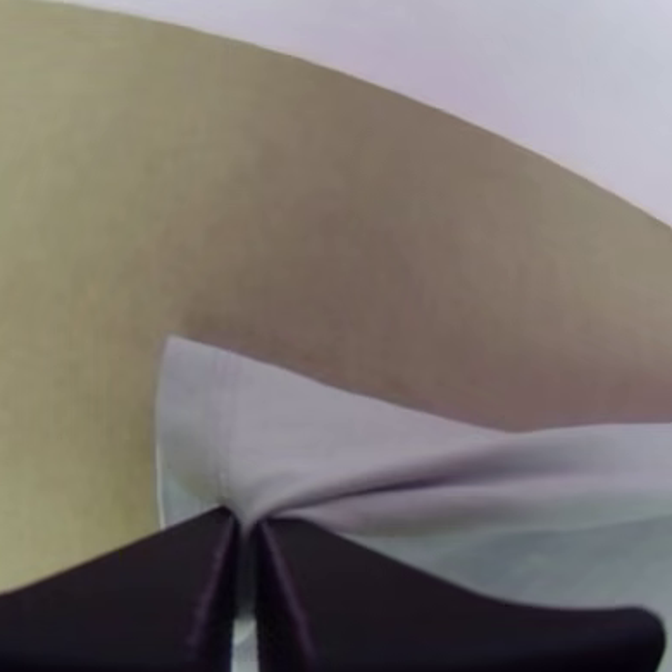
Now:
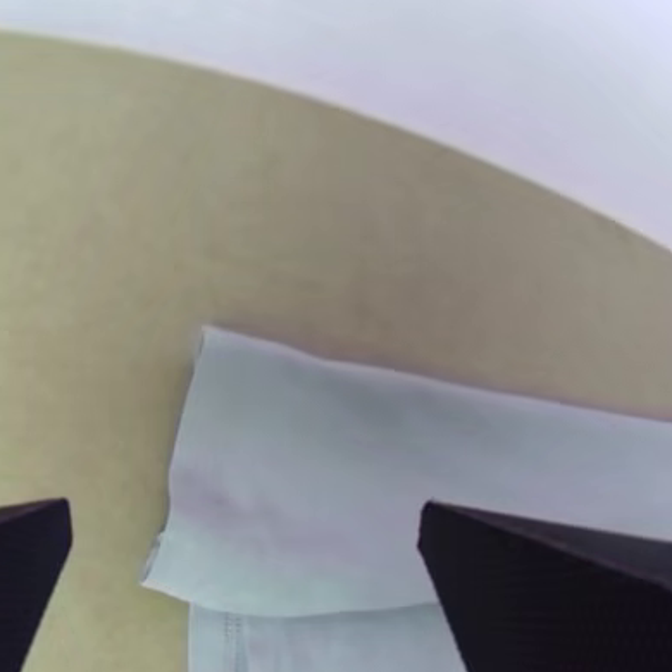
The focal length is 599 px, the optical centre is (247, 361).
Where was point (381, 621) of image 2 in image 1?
out of view
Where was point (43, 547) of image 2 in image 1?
on the gripper
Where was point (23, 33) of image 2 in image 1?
out of view
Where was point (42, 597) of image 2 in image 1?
on the gripper
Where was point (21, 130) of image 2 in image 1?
out of view
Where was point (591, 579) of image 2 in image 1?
on the gripper
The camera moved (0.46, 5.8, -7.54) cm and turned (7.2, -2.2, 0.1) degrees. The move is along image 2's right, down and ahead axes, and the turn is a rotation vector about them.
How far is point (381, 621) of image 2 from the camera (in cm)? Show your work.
Match in image 1: out of view, so can't triangulate
Depth by eye ≈ 21.3 cm
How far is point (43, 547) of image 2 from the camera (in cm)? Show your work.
Match in image 1: it moves with the camera, so can't triangulate
Depth by eye ≈ 9.2 cm
